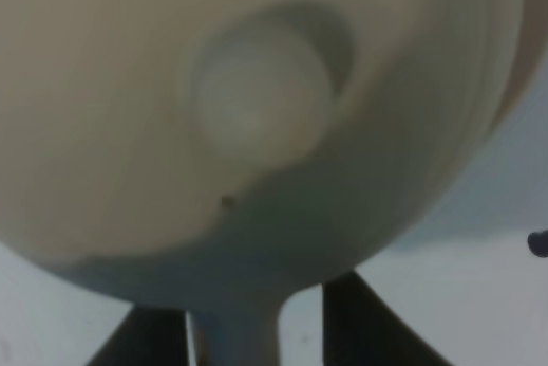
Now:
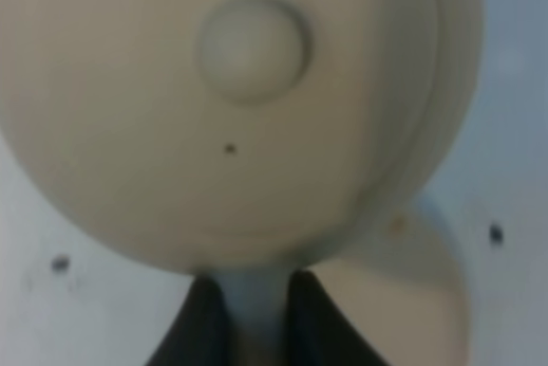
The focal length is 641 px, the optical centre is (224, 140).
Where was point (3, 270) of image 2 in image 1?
out of view
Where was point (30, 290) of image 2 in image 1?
out of view
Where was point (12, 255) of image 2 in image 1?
out of view
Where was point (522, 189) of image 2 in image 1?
out of view
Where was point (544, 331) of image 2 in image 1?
out of view
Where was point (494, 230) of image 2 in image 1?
out of view
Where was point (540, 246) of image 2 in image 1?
out of view
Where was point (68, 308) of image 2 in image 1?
out of view
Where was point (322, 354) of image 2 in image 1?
on the gripper
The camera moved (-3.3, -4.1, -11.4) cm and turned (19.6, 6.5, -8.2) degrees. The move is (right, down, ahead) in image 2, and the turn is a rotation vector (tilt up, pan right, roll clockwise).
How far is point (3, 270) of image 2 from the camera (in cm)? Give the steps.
Same point in image 1: out of view, so can't triangulate
Depth by eye ≈ 23.6 cm
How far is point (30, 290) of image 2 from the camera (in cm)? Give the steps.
Same point in image 1: out of view, so can't triangulate
Depth by eye ≈ 23.8 cm
